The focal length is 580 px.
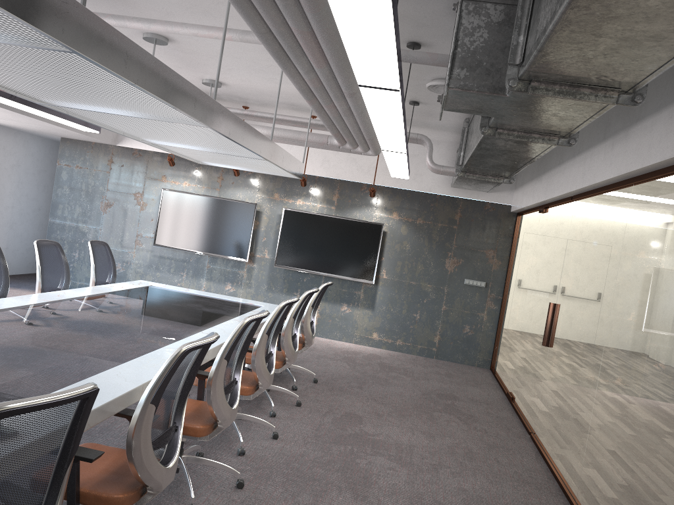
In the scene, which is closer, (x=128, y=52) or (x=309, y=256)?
(x=128, y=52)

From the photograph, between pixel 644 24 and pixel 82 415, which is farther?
pixel 644 24

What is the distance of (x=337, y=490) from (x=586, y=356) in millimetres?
2216

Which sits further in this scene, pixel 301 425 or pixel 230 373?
pixel 301 425

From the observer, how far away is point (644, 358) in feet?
11.6

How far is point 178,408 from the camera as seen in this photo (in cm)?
285

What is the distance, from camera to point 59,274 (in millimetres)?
5906

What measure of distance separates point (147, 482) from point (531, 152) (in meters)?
4.08

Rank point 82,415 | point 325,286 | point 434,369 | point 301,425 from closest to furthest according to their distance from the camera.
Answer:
1. point 82,415
2. point 301,425
3. point 325,286
4. point 434,369

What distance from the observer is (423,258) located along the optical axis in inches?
358

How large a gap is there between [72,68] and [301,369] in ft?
14.2

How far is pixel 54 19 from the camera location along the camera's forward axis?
7.50 ft

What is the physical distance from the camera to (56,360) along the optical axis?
3.31m

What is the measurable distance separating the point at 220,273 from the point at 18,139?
4.31 meters

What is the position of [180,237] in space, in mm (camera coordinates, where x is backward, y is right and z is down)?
(-9483, -2540, -251)

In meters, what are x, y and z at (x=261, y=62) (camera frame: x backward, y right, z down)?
(-6.14, -0.79, -2.00)

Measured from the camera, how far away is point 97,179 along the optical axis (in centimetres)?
979

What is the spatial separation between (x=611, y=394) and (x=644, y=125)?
5.94 feet

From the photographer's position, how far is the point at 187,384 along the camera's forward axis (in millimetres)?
2850

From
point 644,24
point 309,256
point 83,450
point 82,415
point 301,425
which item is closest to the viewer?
point 82,415

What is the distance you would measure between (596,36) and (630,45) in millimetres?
166

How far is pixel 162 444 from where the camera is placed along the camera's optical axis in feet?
8.68

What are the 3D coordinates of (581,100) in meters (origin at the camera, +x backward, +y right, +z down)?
(-3.08, 1.29, -0.80)
